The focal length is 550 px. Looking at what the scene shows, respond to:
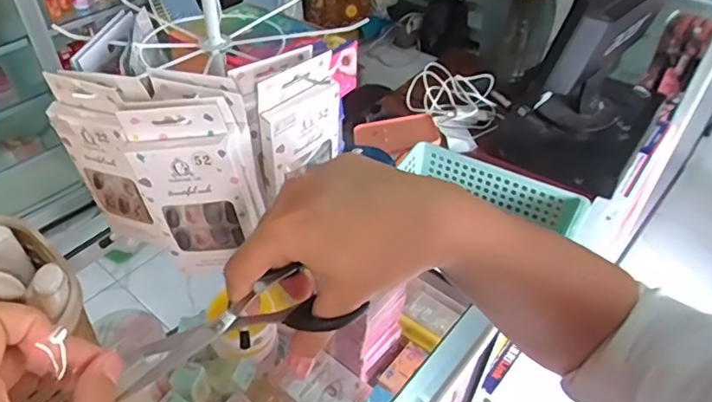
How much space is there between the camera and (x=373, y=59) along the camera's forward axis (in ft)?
8.77

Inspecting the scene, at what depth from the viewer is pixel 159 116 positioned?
341mm

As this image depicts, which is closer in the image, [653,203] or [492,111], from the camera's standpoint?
[492,111]

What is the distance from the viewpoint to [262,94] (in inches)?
14.55

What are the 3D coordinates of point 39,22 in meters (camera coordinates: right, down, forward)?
(-0.900, -0.505, 1.540)

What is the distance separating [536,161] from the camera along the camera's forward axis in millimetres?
1004

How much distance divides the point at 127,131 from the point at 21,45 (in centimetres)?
152.9

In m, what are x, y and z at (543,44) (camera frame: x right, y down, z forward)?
(0.405, -0.337, 1.210)

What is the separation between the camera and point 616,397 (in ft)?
1.22

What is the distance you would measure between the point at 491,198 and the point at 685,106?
1.467 feet

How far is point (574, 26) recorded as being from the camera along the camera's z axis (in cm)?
84.2

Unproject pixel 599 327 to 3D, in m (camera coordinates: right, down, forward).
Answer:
(0.169, 0.087, 0.387)

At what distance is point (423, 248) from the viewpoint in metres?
0.29

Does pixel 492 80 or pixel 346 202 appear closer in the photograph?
pixel 346 202

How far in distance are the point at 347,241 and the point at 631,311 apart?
22.2cm

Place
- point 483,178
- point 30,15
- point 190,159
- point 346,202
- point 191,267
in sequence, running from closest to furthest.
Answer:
point 346,202 < point 190,159 < point 191,267 < point 483,178 < point 30,15

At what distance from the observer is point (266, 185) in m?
0.41

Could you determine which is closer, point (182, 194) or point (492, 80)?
point (182, 194)

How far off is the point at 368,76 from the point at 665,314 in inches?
93.03

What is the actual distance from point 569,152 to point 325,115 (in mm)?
692

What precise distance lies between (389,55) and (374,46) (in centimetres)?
8.8

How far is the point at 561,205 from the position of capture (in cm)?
88.2

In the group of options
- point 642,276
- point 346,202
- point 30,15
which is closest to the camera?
point 346,202
